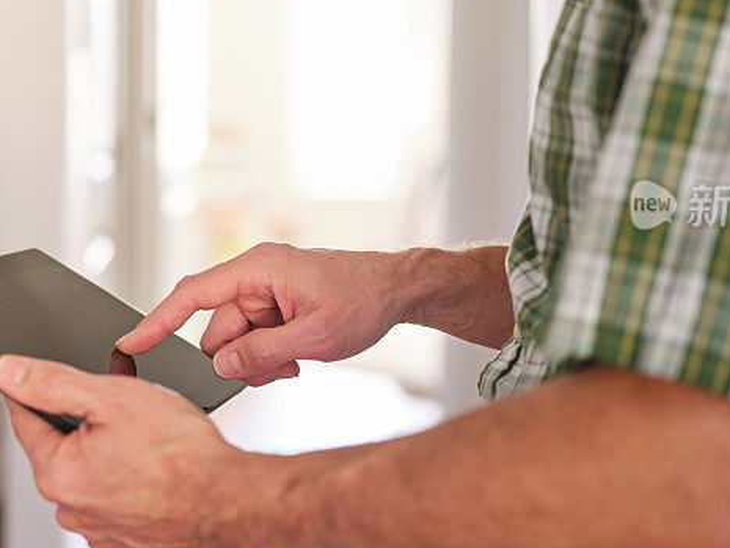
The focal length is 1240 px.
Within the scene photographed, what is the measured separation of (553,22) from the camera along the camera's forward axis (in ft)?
4.61

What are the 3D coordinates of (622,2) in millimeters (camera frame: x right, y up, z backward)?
(119, 125, -567)

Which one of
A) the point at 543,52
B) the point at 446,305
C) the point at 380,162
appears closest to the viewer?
the point at 446,305

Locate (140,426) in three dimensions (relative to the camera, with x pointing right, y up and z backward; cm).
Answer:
(-12, -8, -64)

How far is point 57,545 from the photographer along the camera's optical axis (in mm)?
2664

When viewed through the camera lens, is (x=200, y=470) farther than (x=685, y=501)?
Yes

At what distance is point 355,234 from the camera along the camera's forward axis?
6.46m

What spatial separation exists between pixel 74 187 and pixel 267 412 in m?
2.30

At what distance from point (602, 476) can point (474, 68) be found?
3362 millimetres

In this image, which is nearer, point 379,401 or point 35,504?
point 35,504

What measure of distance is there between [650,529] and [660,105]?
0.56 feet

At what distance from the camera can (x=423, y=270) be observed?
3.19 feet

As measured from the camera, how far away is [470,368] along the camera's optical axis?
12.8 feet

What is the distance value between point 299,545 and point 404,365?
484 cm

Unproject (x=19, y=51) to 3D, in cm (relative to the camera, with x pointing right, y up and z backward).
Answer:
(-72, 46, -253)

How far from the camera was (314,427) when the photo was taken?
4604mm

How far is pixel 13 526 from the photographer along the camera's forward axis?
2.65m

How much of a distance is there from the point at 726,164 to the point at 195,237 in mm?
5842

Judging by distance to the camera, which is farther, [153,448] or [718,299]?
[153,448]

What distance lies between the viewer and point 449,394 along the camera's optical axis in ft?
13.3

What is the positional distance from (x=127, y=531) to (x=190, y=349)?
0.85ft

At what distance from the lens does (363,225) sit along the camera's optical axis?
645cm

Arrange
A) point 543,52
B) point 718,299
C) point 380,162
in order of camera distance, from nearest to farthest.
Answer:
point 718,299 < point 543,52 < point 380,162
